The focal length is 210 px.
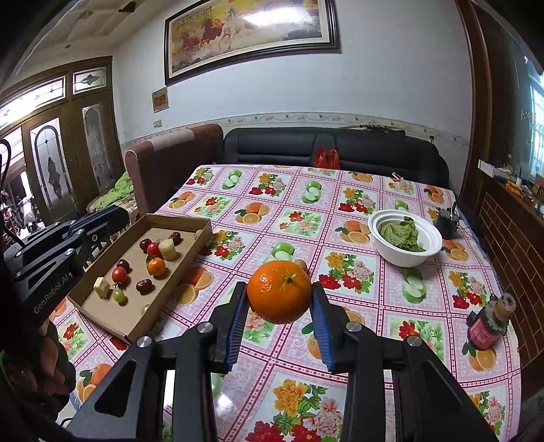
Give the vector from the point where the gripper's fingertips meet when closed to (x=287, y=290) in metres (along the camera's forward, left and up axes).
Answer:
(-0.027, -0.004, 0.008)

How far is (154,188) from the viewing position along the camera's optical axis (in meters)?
1.31

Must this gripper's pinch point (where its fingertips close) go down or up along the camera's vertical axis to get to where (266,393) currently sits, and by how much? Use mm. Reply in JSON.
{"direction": "down", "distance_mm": 138}

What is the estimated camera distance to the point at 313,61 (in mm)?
1250

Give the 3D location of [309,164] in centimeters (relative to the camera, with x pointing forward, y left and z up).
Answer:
(145.5, -23.0, 51.0)

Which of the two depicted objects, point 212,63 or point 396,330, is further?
point 212,63

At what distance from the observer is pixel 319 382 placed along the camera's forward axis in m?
0.19

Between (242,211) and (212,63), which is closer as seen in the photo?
(242,211)

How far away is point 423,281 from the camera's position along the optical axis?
0.965ft

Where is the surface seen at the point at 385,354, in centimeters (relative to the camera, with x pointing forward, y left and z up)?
(6.4, -4.2, -4.7)

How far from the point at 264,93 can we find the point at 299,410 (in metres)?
2.00

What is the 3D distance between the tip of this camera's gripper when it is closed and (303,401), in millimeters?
151

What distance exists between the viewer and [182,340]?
6.7cm

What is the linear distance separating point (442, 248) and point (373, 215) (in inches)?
7.47

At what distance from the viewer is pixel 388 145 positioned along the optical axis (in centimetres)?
124.9

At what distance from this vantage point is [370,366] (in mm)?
55

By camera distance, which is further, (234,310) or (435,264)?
(435,264)

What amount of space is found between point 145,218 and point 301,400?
0.51 metres

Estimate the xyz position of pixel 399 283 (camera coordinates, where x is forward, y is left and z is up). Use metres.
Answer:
(0.301, -0.204, -0.083)

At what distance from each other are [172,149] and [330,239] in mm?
1454

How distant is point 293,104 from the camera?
5.017ft

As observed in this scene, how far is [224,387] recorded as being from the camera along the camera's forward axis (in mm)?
185

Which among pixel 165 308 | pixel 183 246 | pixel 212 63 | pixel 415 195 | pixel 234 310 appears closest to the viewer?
pixel 234 310

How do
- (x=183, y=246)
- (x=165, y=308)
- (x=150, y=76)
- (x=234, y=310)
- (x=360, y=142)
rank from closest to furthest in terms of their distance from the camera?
(x=234, y=310)
(x=165, y=308)
(x=183, y=246)
(x=360, y=142)
(x=150, y=76)

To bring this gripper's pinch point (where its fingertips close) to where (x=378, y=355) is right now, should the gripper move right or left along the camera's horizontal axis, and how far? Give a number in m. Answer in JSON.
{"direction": "right", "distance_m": 0.035}

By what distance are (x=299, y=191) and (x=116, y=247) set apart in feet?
1.57

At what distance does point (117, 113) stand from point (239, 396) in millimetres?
3899
